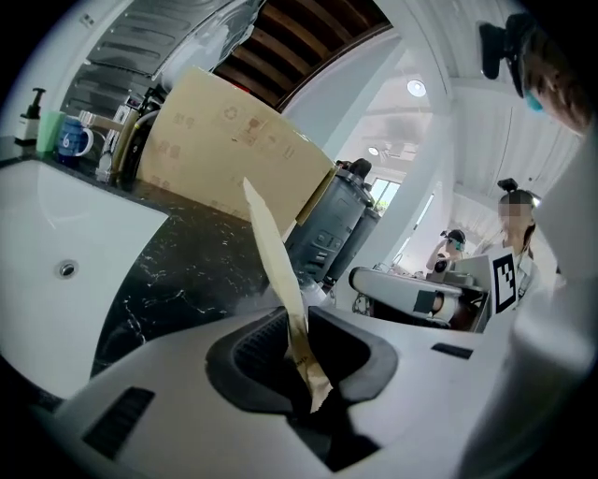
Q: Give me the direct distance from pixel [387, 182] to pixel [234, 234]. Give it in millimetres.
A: 5970 millimetres.
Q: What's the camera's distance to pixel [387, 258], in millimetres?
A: 1025 millimetres.
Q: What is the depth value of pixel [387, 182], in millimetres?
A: 4634 millimetres.
